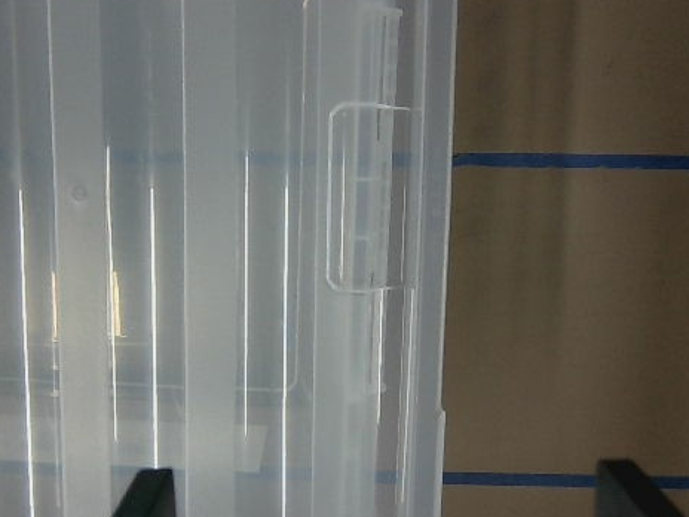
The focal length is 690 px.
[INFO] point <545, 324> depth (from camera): 20.0in.
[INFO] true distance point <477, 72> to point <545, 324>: 7.4in.
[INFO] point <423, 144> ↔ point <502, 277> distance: 8.5in.
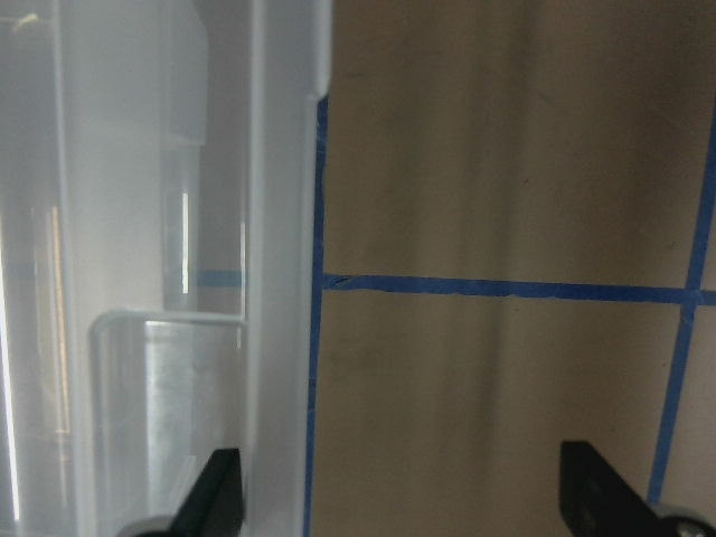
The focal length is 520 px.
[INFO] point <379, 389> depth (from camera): 13.0in.
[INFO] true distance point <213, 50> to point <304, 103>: 2.2in.
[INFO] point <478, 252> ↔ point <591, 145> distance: 3.6in.
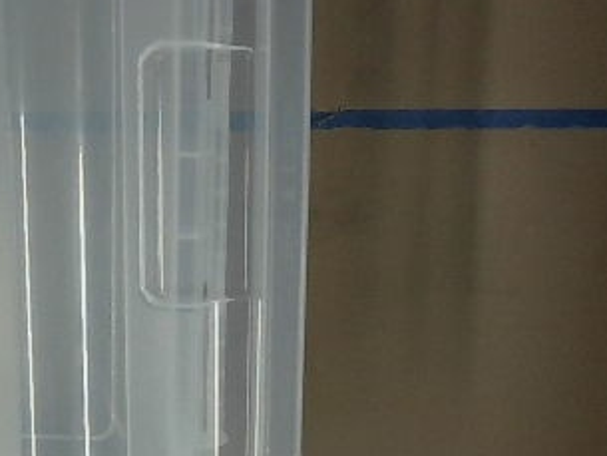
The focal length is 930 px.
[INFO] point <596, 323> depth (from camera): 20.3in.
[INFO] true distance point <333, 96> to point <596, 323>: 7.4in.
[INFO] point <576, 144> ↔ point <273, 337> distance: 9.6in.
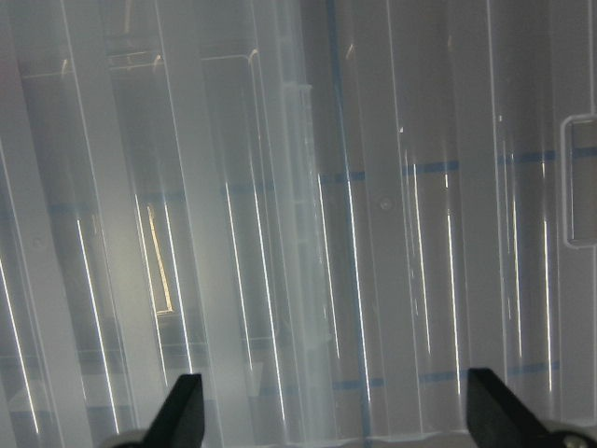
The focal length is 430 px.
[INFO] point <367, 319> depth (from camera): 19.4in.
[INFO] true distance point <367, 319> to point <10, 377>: 16.7in.
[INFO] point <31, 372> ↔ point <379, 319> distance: 16.2in.
